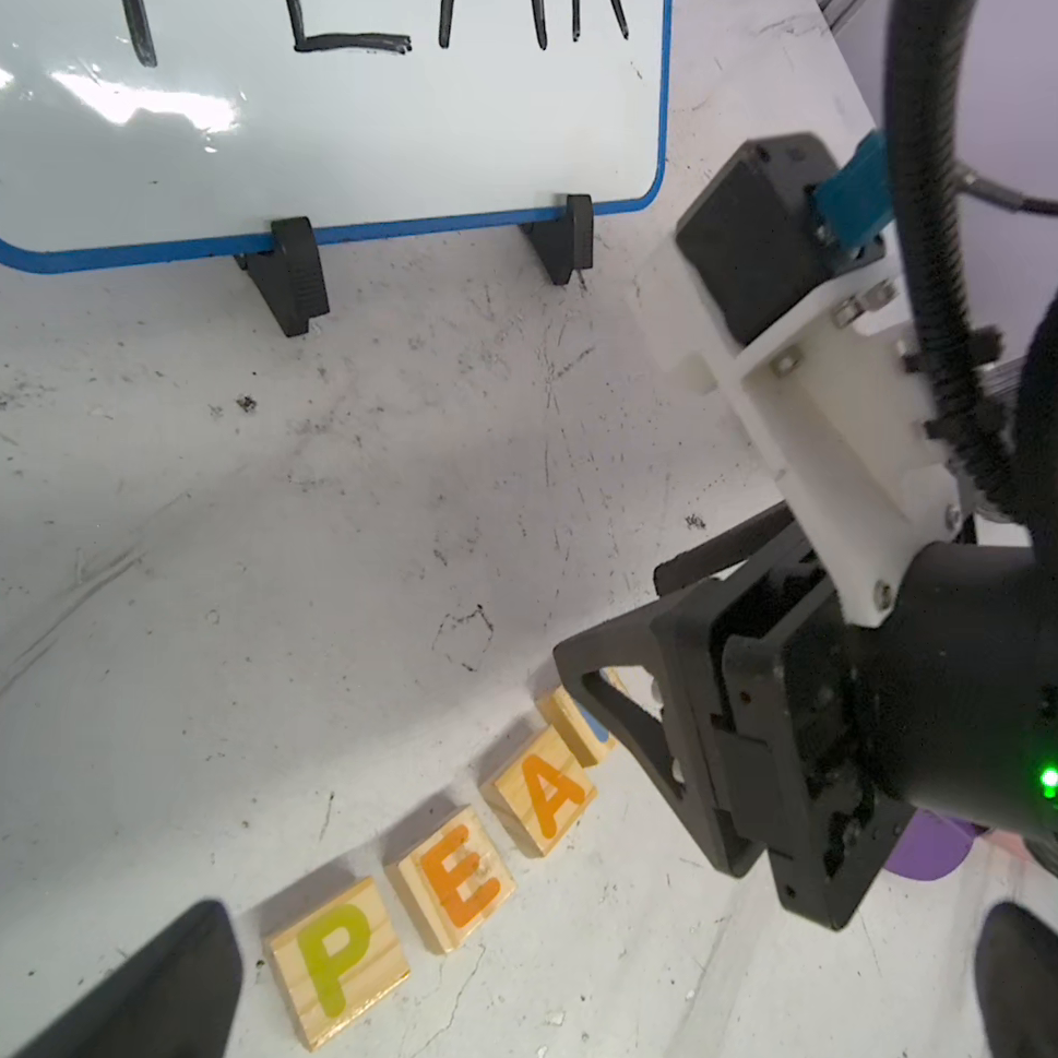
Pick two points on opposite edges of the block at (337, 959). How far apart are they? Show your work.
Physical size ~ 2.8 cm
Edges: (311, 915), (367, 1008)
Apparent size = sqrt((367 - 311)**2 + (1008 - 915)**2) = 109 px
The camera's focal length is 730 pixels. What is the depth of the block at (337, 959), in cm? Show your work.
Depth = focal length * physical size / apparent size = 730 * 2.8 / 109 = 18.8 cm
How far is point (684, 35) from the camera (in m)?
0.538
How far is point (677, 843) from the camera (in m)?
0.294
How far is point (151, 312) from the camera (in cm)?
25.1
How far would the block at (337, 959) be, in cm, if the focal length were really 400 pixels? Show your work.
Depth = focal length * physical size / apparent size = 400 * 2.8 / 109 = 10.3 cm
